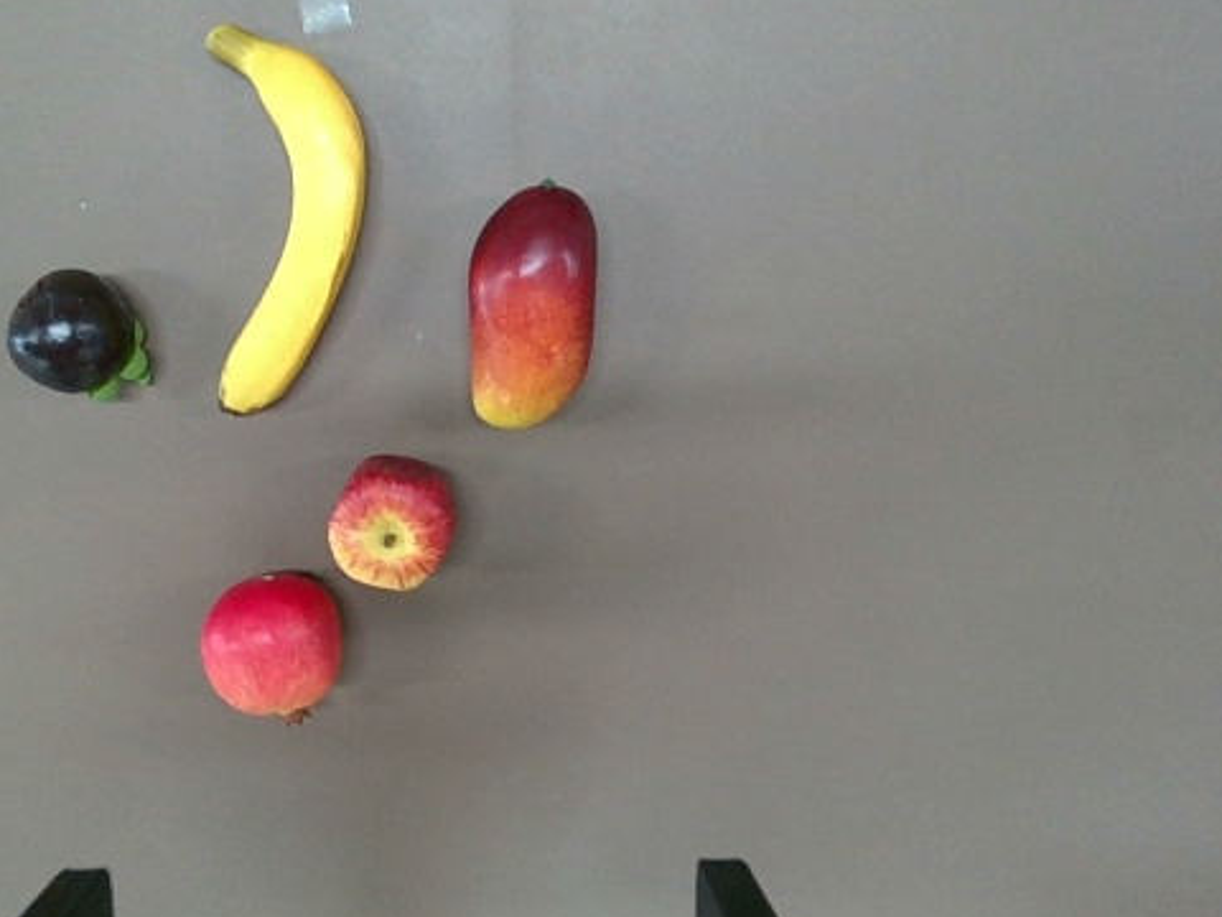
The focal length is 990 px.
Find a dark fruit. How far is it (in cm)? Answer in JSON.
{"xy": [72, 332], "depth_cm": 49.1}
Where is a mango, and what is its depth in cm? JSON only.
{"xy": [533, 304], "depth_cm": 47.1}
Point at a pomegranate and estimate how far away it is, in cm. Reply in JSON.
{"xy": [271, 645], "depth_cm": 52.9}
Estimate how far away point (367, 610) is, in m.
0.590
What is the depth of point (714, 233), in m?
0.512
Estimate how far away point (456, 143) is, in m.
0.503
